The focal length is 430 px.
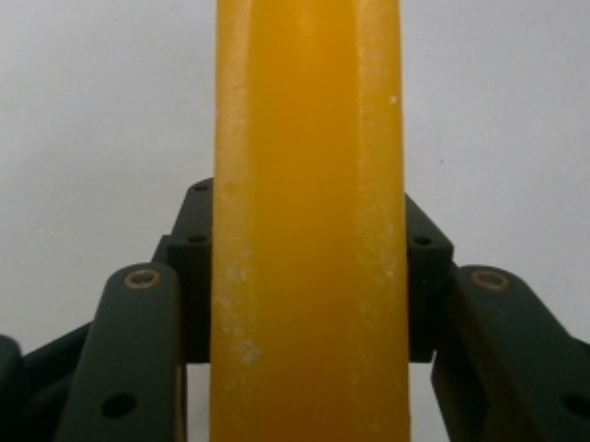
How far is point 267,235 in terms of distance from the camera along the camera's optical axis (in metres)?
0.073

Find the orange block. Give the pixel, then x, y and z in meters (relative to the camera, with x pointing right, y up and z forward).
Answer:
(310, 223), at (0.003, -0.001, 0.073)

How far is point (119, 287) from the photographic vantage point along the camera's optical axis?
73 mm

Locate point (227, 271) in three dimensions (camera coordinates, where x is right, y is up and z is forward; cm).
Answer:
(-1.2, -0.9, 7.3)

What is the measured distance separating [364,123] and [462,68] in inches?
6.27

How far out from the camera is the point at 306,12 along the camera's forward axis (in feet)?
0.247

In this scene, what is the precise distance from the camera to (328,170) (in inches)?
2.91

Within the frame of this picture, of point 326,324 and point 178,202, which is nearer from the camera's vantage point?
point 326,324

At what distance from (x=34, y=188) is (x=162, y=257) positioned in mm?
115

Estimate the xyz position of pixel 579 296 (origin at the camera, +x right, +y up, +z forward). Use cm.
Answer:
(12.1, -3.3, 19.1)

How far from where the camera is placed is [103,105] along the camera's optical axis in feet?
0.594

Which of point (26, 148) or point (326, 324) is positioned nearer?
point (326, 324)

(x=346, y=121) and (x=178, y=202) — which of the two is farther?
(x=178, y=202)

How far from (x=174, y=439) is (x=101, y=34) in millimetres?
193

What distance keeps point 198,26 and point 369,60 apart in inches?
5.74

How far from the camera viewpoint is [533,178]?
0.660 ft

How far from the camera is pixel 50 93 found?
17.9 centimetres

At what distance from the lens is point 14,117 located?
175mm
